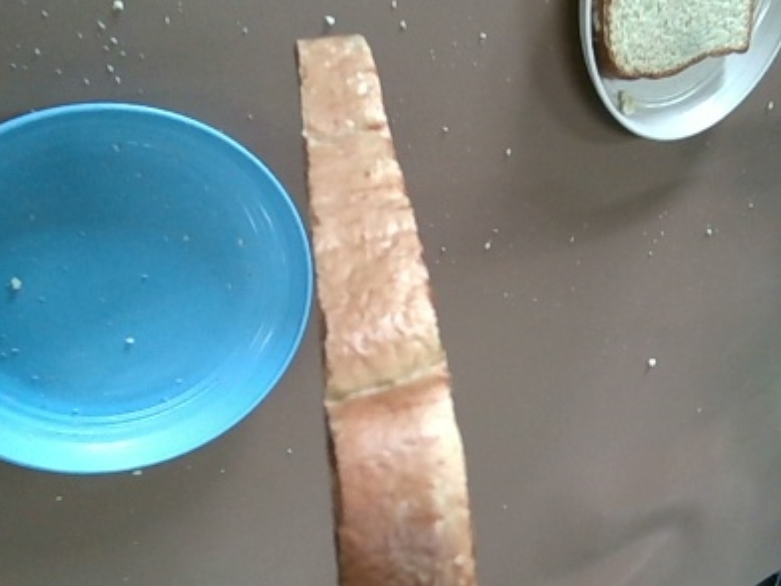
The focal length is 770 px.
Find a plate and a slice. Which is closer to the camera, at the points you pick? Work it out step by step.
Plate: at (96, 274), depth ≈ 38.4 cm
Slice: at (401, 503), depth ≈ 9.7 cm
Compare the depths: 9.7 < 38.4
Closer to the camera: slice
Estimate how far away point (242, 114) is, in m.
0.39
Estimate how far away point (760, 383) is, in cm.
83.3
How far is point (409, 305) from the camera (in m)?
0.11
